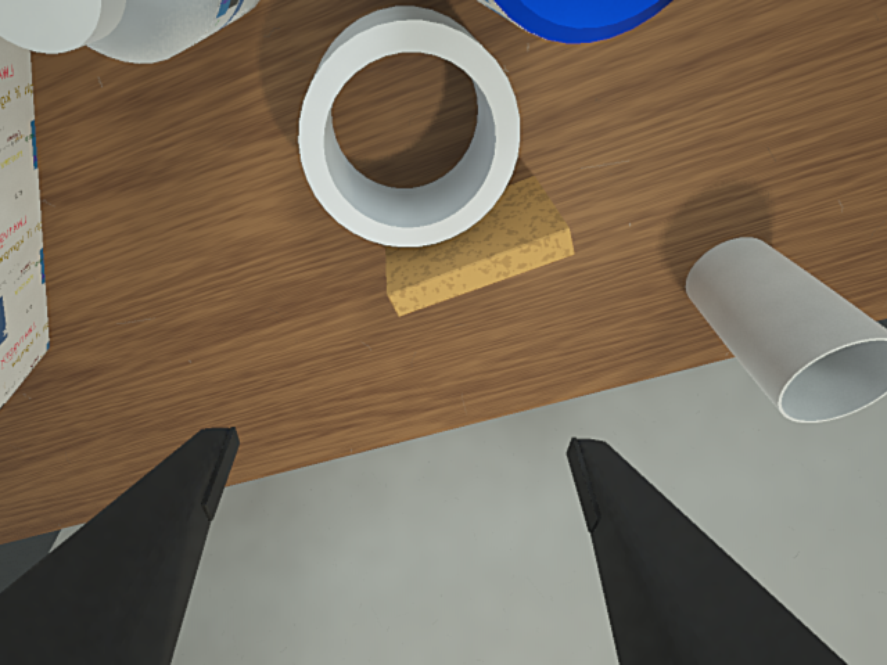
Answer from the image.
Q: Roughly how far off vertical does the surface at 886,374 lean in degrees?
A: 0
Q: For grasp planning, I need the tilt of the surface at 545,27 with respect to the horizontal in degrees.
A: 44
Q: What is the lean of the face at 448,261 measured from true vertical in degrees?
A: 0
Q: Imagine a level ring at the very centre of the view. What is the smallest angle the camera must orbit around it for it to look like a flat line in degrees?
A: 50
